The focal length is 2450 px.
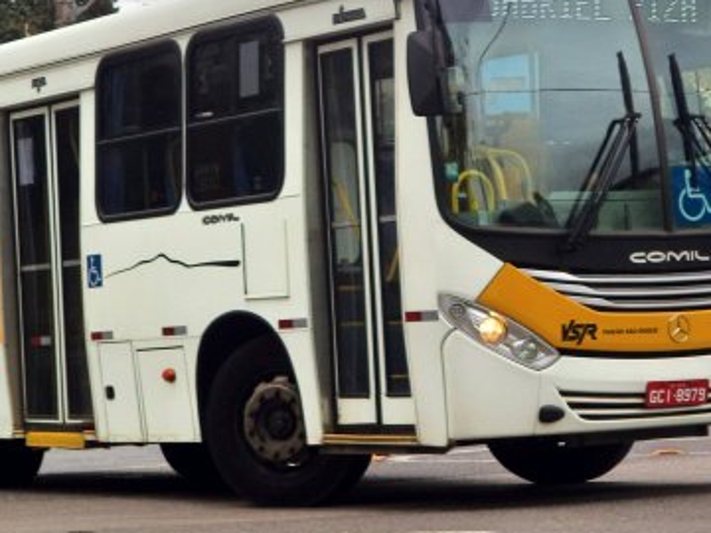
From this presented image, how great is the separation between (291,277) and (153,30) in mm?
2413

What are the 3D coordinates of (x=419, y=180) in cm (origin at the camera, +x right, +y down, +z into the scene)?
(35, -47, 1328)

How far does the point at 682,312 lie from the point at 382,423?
1.77 m

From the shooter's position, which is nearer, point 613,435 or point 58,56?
point 613,435

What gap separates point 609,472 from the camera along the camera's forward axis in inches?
675

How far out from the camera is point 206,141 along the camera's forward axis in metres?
15.2

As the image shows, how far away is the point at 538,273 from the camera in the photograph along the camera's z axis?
43.4ft

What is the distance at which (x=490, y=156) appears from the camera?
43.6 feet

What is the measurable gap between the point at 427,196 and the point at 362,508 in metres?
2.19

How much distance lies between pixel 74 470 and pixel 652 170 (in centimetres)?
944

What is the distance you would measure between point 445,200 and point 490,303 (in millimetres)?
606

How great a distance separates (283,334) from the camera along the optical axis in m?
14.3

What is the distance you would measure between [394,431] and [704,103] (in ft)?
8.43

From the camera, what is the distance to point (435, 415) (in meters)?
13.2

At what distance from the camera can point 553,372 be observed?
13.2 m

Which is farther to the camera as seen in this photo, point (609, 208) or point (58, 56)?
point (58, 56)

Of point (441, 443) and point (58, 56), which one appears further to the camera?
point (58, 56)

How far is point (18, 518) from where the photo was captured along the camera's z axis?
15.2 metres

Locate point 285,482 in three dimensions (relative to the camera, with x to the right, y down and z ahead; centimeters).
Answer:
(-42, 129, 1463)

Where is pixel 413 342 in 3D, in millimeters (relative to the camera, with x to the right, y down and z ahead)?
(316, 412, 13328)

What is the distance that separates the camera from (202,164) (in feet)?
49.9
